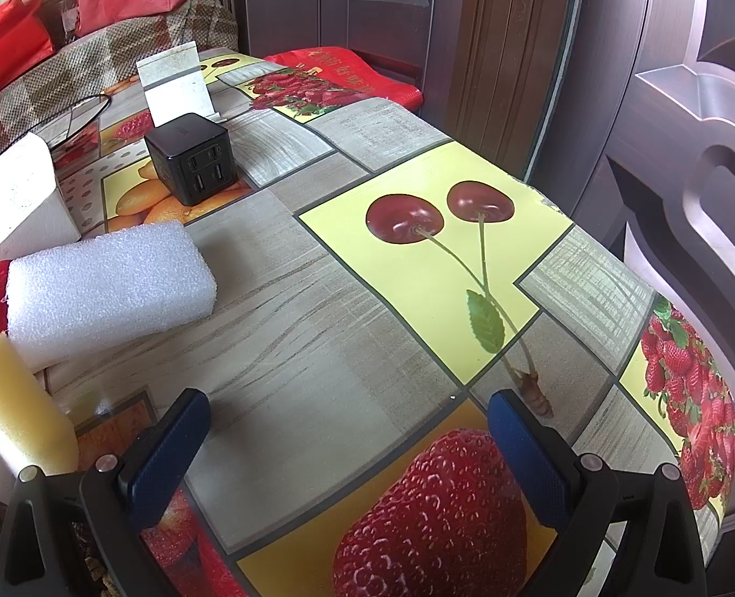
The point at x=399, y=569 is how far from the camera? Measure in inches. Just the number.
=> 3.1
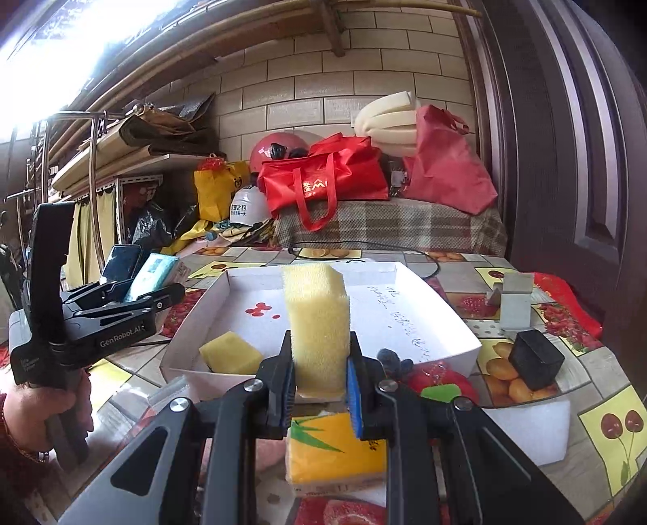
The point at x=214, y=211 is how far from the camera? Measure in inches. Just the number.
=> 36.2
